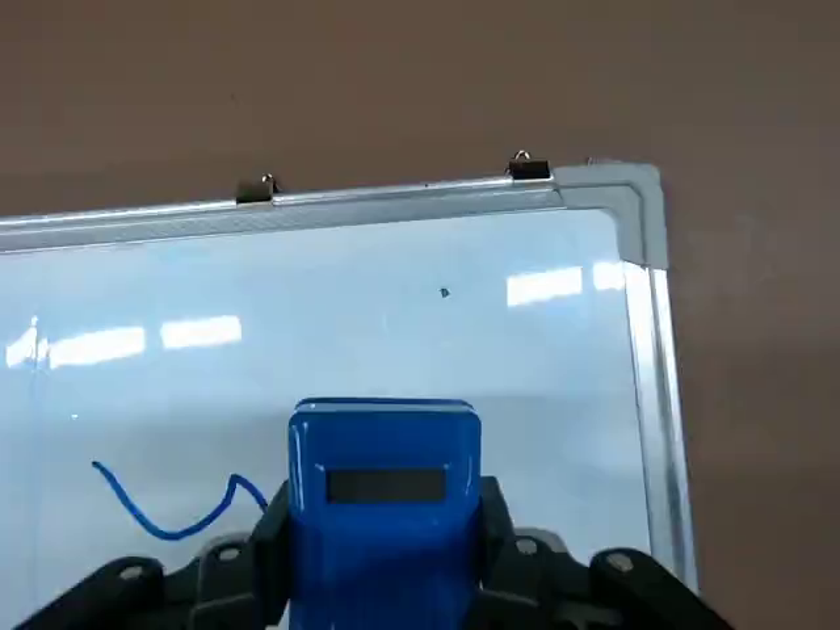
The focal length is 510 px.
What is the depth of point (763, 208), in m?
0.226
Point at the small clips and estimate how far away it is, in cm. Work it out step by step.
Pixel: (525, 166)
Edges: (508, 165), (549, 165)
Size in pixels = 549 - 508 = 41 px
Actual size ≈ 1.7 cm
Distance = focal length × actual size / size in pixels = 510 × 1.7 / 41 = 21.1 cm
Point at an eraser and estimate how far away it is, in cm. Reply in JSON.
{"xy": [383, 504], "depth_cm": 12.9}
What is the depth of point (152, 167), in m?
0.239
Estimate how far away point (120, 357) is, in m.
0.222
